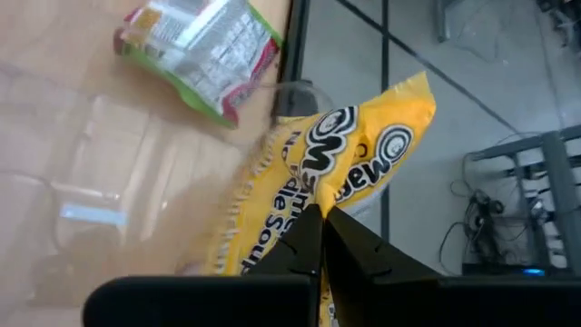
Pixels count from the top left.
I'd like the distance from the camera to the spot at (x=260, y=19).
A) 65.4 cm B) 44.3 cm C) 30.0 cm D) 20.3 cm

C

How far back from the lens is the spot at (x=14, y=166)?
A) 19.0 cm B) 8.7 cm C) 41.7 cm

A

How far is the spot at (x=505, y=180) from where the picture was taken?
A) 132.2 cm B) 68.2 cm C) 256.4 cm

C

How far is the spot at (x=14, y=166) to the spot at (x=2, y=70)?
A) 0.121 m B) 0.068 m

B

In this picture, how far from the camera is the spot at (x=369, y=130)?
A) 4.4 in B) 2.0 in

A

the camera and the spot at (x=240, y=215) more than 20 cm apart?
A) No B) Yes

A

